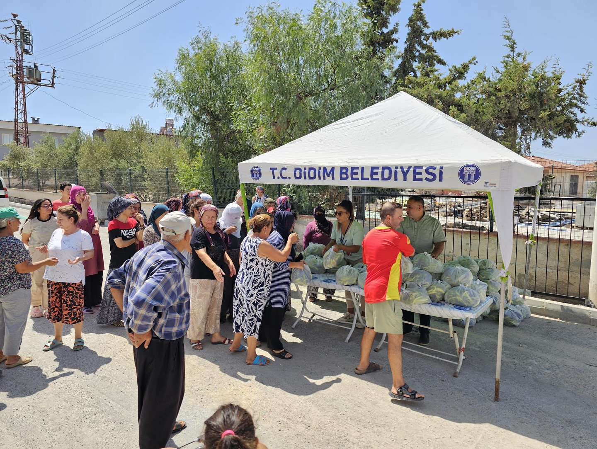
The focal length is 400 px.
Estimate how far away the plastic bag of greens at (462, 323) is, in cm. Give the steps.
Endpoints: (452, 322), (476, 321)
Actual span ≈ 34.3 cm
Span in pixels = sqrt((476 - 452)^2 + (322 - 321)^2) = 24 px
Depth = focal length * actual span / span in pixels = 400 * 34.3 / 24 = 571.7 cm
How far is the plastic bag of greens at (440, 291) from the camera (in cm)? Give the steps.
Endpoints: (444, 281), (432, 301)
Actual span ≈ 26.4 cm
Span in pixels = sqrt((444 - 432)^2 + (301 - 281)^2) = 23 px
Depth = focal length * actual span / span in pixels = 400 * 26.4 / 23 = 459.1 cm
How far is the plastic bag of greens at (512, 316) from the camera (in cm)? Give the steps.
Endpoints: (503, 318), (523, 318)
Actual span ≈ 28.7 cm
Span in pixels = 523 - 503 = 20 px
Depth = focal length * actual span / span in pixels = 400 * 28.7 / 20 = 574.0 cm
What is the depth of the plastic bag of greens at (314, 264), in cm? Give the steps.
Endpoints: (304, 260), (323, 260)
Actual span ≈ 26.4 cm
Span in pixels = 323 - 304 = 19 px
Depth = focal length * actual span / span in pixels = 400 * 26.4 / 19 = 555.8 cm
